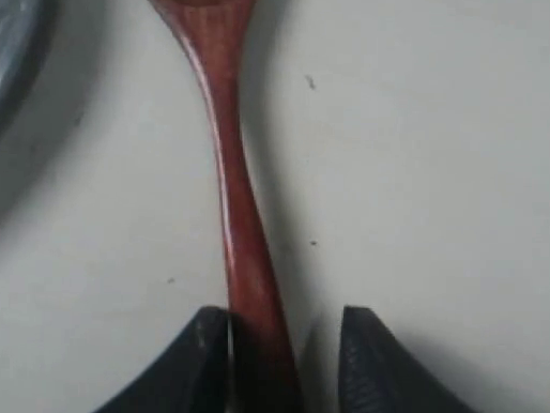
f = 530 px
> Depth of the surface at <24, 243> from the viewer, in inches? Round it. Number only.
5
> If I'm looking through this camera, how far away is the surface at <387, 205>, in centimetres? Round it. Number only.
14
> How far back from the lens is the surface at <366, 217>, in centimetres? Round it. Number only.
14
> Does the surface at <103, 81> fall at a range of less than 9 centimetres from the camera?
No.
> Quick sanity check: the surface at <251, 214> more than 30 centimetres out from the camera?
No.
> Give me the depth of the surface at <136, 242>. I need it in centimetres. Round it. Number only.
14
